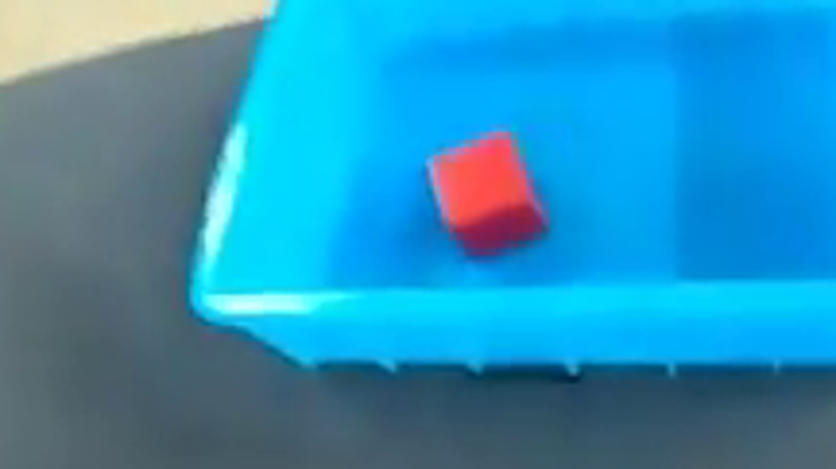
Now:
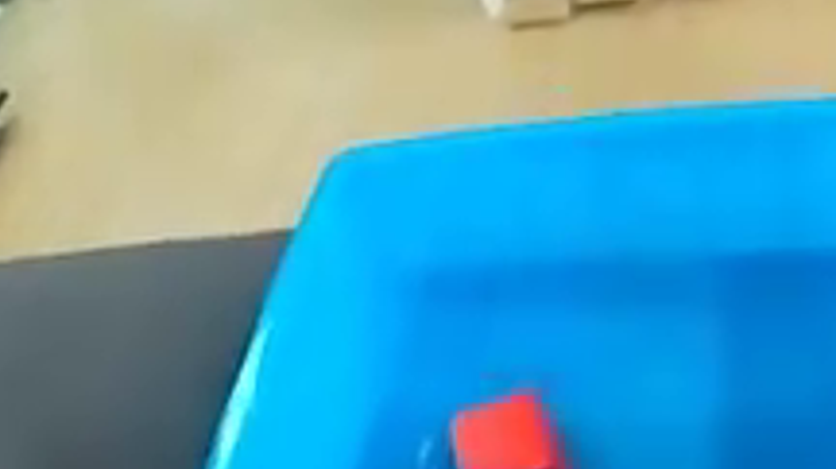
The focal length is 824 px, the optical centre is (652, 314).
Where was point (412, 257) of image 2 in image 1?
[384, 26]
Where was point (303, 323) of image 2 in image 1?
[290, 87]
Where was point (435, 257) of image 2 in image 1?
[406, 25]
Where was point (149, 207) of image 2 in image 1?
[83, 37]
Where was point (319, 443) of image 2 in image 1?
[306, 199]
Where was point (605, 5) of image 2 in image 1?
out of view
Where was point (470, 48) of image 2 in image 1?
out of view
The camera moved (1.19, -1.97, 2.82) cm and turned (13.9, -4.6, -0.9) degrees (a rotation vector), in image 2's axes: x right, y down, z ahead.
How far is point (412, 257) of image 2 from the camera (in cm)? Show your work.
In image 1: (384, 26)
Lens distortion: too large to triangulate
Estimated depth ≈ 32.7 cm
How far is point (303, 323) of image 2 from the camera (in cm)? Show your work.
In image 1: (290, 87)
Lens distortion: too large to triangulate
Estimated depth ≈ 26.9 cm
